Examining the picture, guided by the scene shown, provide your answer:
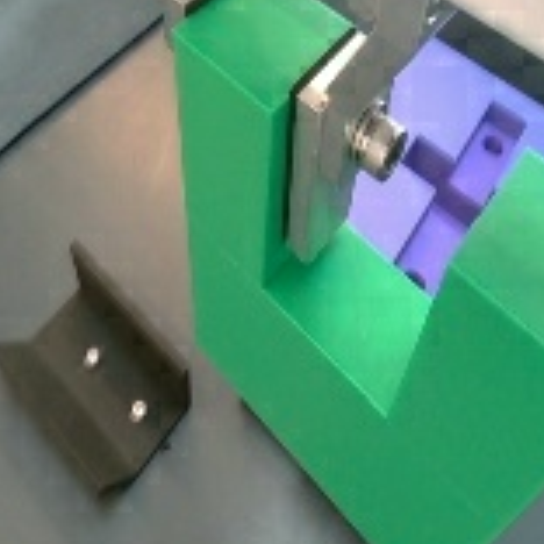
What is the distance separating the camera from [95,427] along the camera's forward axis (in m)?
0.381

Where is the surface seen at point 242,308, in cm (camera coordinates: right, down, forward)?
(-0.9, 0.8, 16.3)

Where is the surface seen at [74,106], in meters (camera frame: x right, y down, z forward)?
(-0.197, -0.124, 0.532)

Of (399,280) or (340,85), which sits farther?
(399,280)

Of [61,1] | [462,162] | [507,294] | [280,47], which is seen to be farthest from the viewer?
[61,1]

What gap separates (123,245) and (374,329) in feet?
1.162

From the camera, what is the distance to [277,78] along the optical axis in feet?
0.389

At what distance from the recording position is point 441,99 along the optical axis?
49.7 centimetres

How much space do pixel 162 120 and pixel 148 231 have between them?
0.346ft

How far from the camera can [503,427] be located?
0.108 metres

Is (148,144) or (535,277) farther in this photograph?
(148,144)

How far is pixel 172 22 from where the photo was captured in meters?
0.130

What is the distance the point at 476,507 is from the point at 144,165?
0.429 metres

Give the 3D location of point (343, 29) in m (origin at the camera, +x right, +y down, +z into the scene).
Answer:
(0.016, -0.041, 0.126)

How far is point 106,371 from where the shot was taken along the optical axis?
0.404 m

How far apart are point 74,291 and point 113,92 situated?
0.183m

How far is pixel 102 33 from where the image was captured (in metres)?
0.557

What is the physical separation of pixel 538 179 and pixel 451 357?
1.21 inches

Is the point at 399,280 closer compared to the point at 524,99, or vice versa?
the point at 399,280

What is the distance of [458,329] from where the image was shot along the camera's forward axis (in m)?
0.104

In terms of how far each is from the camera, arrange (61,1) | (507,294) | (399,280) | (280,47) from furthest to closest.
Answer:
(61,1)
(399,280)
(280,47)
(507,294)

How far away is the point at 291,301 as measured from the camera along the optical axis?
0.489 feet

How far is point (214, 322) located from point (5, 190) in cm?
37.9
